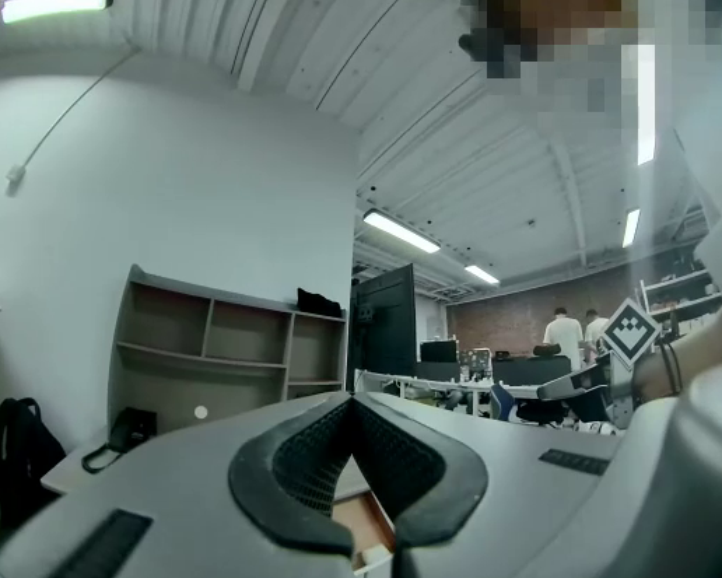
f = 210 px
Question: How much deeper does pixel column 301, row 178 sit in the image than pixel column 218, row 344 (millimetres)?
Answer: 391

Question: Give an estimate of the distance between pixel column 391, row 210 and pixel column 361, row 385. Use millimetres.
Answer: 3281

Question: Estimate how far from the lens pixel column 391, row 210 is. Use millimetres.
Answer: 2636

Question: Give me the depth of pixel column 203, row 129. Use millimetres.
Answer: 790

